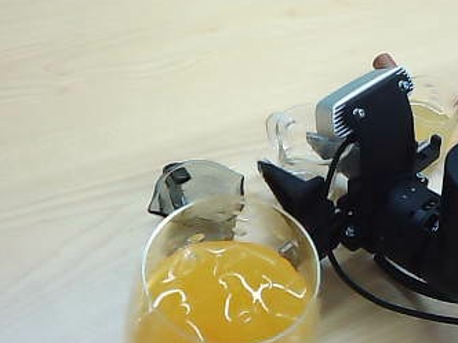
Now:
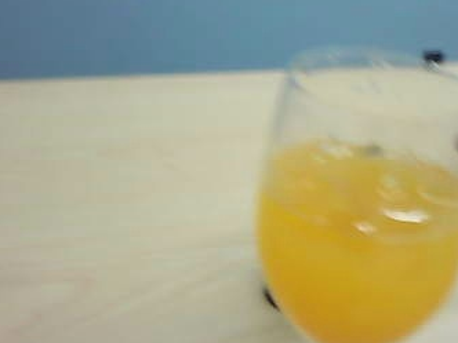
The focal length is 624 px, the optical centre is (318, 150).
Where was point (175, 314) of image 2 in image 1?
[81, 283]
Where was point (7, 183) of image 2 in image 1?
out of view
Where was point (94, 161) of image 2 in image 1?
out of view
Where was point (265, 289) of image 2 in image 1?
hidden
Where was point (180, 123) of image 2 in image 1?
[70, 24]
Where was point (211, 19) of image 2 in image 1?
out of view
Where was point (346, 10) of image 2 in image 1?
out of view
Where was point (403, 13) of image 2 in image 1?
out of view
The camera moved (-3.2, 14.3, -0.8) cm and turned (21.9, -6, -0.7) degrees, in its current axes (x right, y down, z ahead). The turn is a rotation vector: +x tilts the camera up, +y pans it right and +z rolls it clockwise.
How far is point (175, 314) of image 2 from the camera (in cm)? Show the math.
In image 1: (81, 283)
Lens distortion: small
Without the rotation = (81, 283) rotated by (-21.9, 6, 0.7) degrees = (117, 555)
Disparity in y = 555 - 314 = 241 px
Pixels from centre = 555 - 150 = 405 px
Depth = (focal length × move down - pixels from centre × move ahead) / disparity = (624 × 14.3 - 405 × (-0.8)) / 241 = (8923.2 - (-324)) / 241 = 9247.2 / 241 = 38.4 cm
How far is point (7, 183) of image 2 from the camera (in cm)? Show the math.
In image 1: out of view, so can't triangulate
Estimated depth ≈ 50.0 cm
